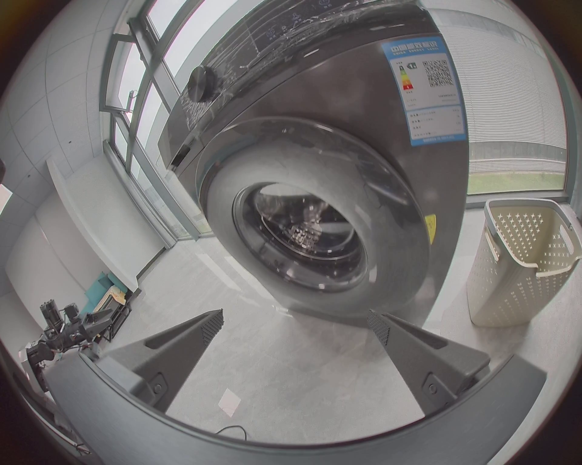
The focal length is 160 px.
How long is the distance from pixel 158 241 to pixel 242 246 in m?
3.593

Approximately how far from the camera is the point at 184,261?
6.362 feet

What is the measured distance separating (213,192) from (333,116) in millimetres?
305

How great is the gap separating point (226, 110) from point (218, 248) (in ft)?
5.782

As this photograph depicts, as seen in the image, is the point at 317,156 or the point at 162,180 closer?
the point at 317,156

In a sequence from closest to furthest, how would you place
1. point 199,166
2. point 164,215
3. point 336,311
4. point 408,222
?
point 408,222 → point 199,166 → point 336,311 → point 164,215

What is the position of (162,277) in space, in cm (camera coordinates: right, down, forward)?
(-191.0, 67.8, 188.3)

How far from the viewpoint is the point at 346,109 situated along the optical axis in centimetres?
13.8

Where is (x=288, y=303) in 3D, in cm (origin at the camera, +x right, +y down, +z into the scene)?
(-1.2, 31.3, 65.1)

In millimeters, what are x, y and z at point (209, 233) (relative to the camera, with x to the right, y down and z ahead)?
(-1228, 20, 2192)

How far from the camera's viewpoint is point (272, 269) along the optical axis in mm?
490

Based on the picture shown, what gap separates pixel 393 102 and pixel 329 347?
70.1 cm

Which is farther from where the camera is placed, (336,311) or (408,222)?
(336,311)

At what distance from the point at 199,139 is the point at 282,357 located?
77.2 cm

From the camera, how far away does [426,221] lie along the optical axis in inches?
6.90

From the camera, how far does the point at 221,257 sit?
1.519 m

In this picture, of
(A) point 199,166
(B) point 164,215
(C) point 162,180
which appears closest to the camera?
(A) point 199,166

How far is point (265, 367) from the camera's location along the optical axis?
0.529 metres

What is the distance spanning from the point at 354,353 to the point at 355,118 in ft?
2.166

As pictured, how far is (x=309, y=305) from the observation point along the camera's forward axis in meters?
0.542

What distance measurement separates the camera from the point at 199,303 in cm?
106.7

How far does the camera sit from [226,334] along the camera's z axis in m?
0.745

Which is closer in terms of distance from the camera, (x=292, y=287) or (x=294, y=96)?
(x=294, y=96)
